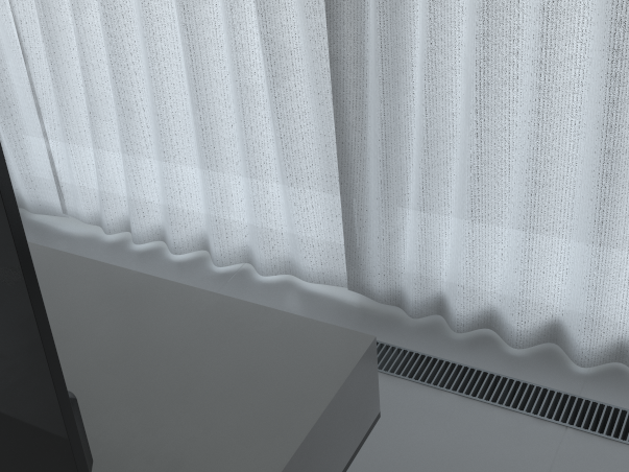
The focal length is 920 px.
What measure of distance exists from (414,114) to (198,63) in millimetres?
617

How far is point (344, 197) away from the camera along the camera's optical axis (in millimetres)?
2476

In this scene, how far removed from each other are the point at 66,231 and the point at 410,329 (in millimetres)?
1275

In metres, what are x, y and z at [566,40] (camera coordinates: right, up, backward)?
(0.54, 0.42, -1.99)

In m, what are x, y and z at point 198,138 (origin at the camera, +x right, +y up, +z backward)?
(-0.33, 0.28, -2.60)

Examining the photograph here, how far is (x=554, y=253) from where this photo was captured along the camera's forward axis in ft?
7.52

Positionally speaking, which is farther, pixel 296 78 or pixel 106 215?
pixel 106 215

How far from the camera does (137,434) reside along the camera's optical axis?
5.14 ft

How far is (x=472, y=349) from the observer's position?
247cm

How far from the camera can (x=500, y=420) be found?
2248mm

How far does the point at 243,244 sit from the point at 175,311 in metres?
0.98

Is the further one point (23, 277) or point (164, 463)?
point (164, 463)

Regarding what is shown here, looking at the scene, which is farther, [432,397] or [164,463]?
[432,397]

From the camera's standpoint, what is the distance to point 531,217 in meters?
2.22

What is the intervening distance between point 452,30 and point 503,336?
0.83m

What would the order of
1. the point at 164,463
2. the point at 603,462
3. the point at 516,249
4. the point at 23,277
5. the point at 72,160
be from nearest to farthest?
the point at 23,277 < the point at 164,463 < the point at 603,462 < the point at 516,249 < the point at 72,160

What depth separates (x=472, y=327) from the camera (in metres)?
2.50

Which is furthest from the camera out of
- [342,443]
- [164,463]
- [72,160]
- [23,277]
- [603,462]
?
[72,160]

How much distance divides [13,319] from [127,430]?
569mm

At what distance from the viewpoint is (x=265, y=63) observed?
2348 millimetres

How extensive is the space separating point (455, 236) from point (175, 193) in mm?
890

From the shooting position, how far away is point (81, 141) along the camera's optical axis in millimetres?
2896

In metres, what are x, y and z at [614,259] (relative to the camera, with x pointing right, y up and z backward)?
(0.69, -0.05, -2.19)
